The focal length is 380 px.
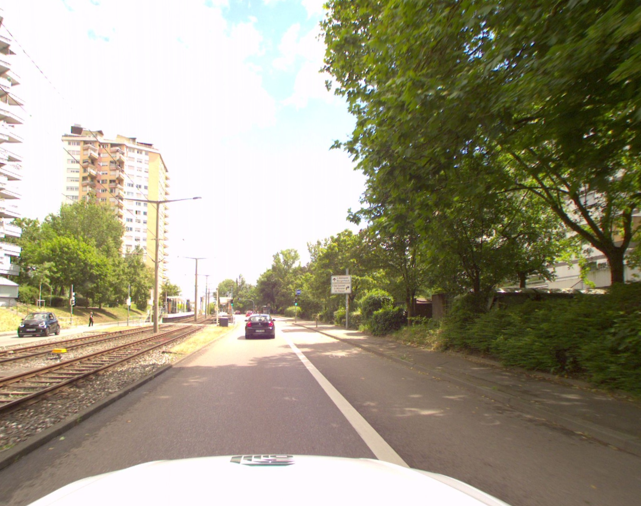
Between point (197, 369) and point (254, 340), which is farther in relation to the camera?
point (254, 340)

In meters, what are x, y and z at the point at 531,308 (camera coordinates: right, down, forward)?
(5.31, 1.50, 10.88)

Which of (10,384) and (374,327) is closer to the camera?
(10,384)

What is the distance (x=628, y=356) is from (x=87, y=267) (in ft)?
157

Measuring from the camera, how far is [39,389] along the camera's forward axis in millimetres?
6949

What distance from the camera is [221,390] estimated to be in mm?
6856

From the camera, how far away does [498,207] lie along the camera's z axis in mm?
15047

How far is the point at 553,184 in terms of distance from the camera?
16.4 feet

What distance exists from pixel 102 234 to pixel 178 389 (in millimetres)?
67006

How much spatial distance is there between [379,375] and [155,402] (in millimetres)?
5339

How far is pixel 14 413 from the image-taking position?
16.5 ft

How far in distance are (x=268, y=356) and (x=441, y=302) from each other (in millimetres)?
8304

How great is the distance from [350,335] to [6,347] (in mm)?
16683

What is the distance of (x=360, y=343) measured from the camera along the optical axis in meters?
16.5

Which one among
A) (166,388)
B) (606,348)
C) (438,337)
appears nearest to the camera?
(166,388)

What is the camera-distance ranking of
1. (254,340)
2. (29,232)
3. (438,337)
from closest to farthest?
(438,337), (254,340), (29,232)

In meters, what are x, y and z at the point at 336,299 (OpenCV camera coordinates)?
(1.46, 4.93, 41.29)

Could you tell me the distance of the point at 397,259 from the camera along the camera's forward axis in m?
19.1

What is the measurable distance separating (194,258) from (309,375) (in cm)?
5199

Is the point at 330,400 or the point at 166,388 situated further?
the point at 166,388

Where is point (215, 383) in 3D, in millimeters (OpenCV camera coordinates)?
(-2231, 2720, 7632)

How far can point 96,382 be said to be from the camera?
742 cm

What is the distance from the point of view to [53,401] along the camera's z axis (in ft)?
19.2
